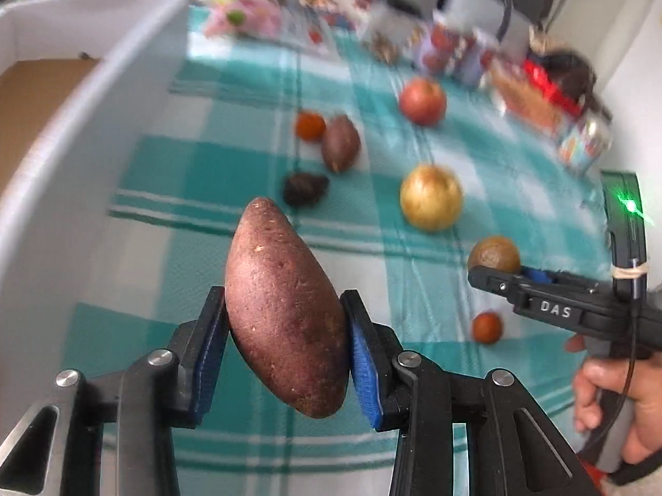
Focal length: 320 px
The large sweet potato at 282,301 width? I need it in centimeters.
3.6 centimeters
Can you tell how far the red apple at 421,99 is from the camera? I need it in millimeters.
373 millimeters
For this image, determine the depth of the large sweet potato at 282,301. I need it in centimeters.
9.2 centimeters
